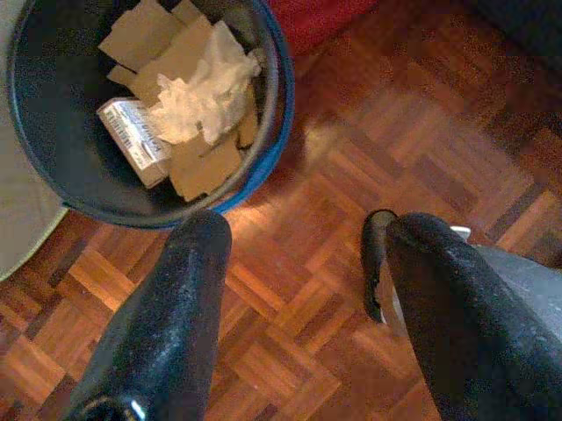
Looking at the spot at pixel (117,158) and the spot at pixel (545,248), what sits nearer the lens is the spot at pixel (117,158).
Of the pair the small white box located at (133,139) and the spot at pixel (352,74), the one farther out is the spot at pixel (352,74).
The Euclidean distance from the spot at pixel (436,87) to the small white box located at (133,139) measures 0.50m.
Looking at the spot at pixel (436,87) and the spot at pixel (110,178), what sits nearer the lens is the spot at pixel (110,178).
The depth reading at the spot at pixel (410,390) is 0.64m.
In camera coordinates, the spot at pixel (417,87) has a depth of 0.61m.
